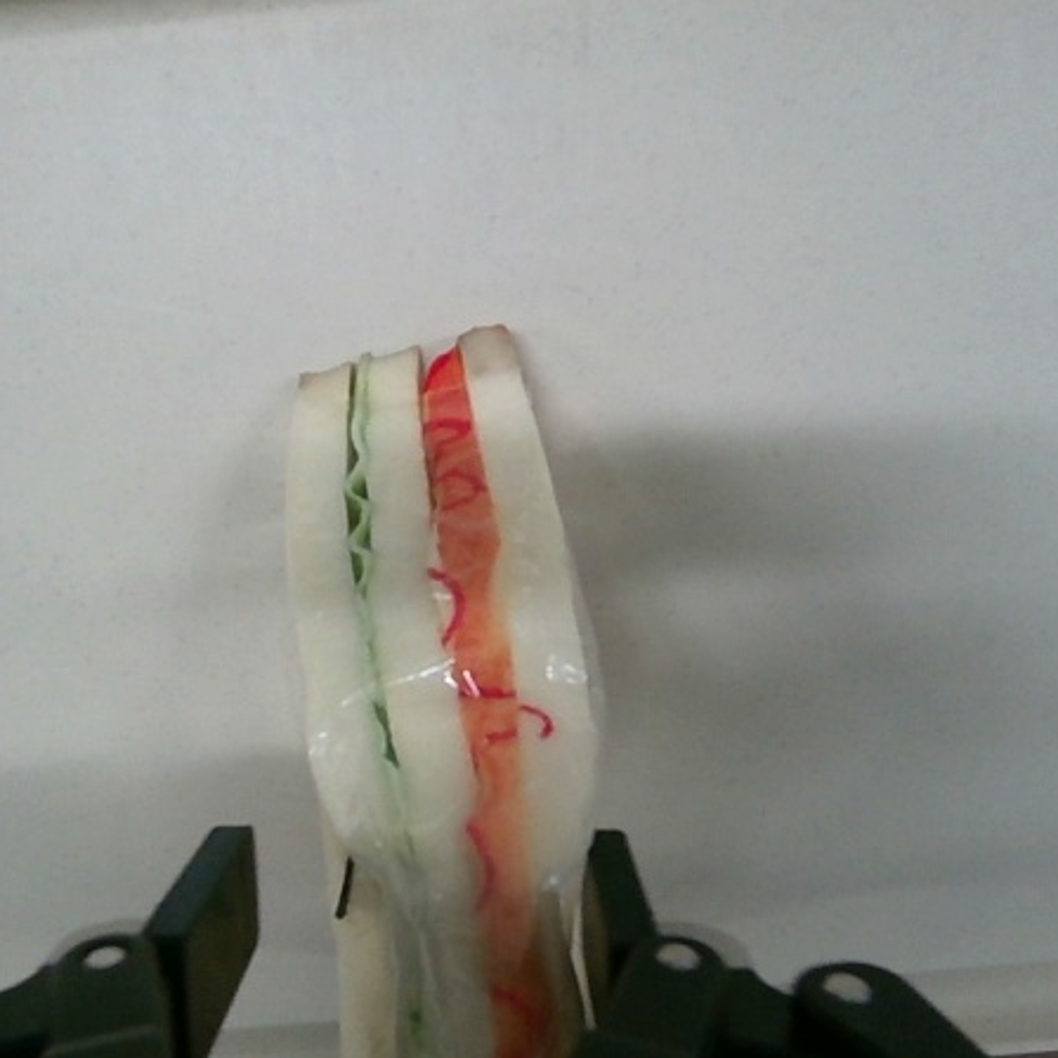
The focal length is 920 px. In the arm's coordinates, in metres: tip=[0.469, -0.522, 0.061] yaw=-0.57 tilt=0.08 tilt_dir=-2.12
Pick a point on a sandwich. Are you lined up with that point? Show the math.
Sandwich: pixel (409, 889)
Where the gripper would land: (422, 867)
Gap right in the image ≈ 0.000 m
Gap up in the image ≈ 0.012 m (measured in the arm's xy plane; from this camera angle, the point appears below the landing spot)
Image right, in the arm's axes = (cos(yaw), sin(yaw)) = (cos(-0.57), sin(-0.57)) = (0.842, -0.540)
Image up, in the arm's axes = (-sin(yaw), cos(yaw)) = (0.540, 0.842)
Move = gap right × image right + gap up × image up = 0.000 × (0.842, -0.540) + 0.012 × (0.540, 0.842) = (0.006, 0.010) m
Target = tip + move = (0.469, -0.522) + (0.006, 0.010) = (0.475, -0.512) m
Length of the move = √(0.006² + 0.010²) = 0.012 m
Lined up (within 0.02 m)? 0.012 < 0.02, so yes
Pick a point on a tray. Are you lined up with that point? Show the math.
Tray: pixel (910, 350)
Where the gripper would land: (422, 867)
Gap right in the image ≈ 0.104 m
Gap up in the image ≈ 0.088 m
Image right, in the arm's axes = (cos(yaw), sin(yaw)) = (cos(-0.57), sin(-0.57)) = (0.842, -0.540)
Image up, in the arm's axes = (-sin(yaw), cos(yaw)) = (0.540, 0.842)
Move = gap right × image right + gap up × image up = 0.104 × (0.842, -0.540) + 0.088 × (0.540, 0.842) = (0.135, 0.018) m
Target = tip + move = (0.469, -0.522) + (0.135, 0.018) = (0.604, -0.504) m
Length of the move = √(0.135² + 0.018²) = 0.136 m
Lined up (within 0.02 m)? 0.136 ≥ 0.02, so no
